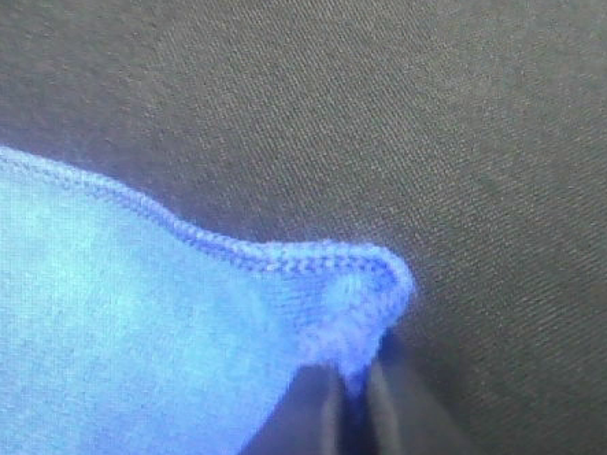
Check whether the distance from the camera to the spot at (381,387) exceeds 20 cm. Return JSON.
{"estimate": false}
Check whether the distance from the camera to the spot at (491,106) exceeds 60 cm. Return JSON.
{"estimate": false}
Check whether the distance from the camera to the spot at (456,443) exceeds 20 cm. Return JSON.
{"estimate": false}
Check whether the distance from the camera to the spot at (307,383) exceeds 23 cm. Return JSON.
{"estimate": false}
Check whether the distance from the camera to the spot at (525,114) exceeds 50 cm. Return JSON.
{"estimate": false}
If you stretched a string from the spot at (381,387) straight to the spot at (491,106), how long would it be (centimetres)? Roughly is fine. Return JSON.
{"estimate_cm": 15}
